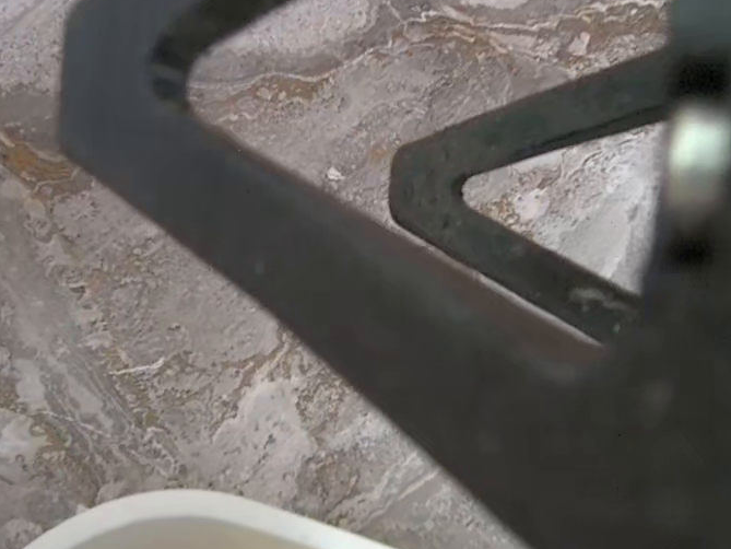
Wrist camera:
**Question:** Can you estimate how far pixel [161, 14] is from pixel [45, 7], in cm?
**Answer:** 26.4

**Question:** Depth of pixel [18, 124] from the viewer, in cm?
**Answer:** 26.8

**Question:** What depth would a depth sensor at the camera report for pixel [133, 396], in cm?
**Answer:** 23.5

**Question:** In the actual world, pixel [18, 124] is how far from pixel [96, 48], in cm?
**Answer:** 22.5

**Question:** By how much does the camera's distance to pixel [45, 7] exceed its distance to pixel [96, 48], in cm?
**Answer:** 22.4

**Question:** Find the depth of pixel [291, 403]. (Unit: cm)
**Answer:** 24.4

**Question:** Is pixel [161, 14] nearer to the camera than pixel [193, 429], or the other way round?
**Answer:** pixel [161, 14]

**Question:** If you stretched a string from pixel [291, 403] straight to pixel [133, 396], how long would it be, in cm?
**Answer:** 5.0

